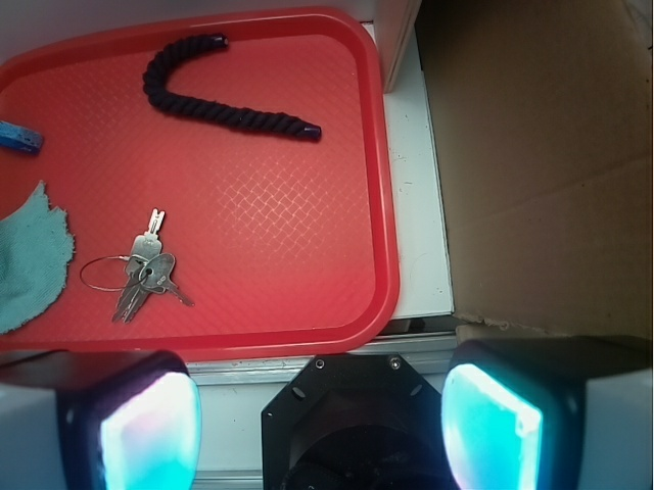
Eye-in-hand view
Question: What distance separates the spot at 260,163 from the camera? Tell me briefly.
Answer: The z-distance from the camera to the spot at 260,163 is 13.0 in.

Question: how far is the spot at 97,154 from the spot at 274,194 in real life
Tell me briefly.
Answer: The distance from the spot at 274,194 to the spot at 97,154 is 7.4 in.

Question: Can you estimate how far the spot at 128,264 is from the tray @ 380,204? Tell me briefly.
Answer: The distance of the tray @ 380,204 from the spot at 128,264 is about 9.8 in.

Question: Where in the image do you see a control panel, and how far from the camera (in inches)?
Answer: I can't tell, because I don't see any control panel.

